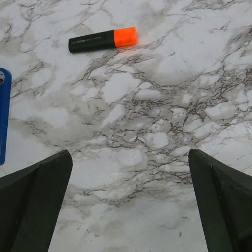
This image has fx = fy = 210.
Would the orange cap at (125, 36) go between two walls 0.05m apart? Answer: yes
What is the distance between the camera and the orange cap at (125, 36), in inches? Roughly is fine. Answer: 12in
